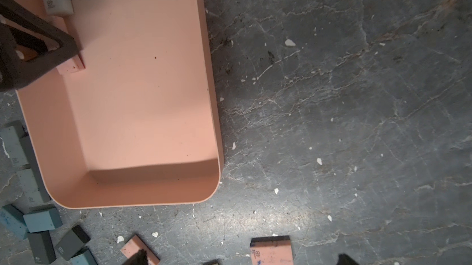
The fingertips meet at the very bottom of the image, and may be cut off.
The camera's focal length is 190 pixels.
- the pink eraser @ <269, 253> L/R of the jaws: right
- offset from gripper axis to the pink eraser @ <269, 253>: 2.6 cm to the right, 9.3 cm down
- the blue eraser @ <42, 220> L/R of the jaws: left
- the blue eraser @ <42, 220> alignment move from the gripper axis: 26.4 cm to the left, 9.5 cm down
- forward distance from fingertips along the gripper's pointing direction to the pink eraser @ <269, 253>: 7.7 cm
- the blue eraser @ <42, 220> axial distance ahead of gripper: 12.1 cm
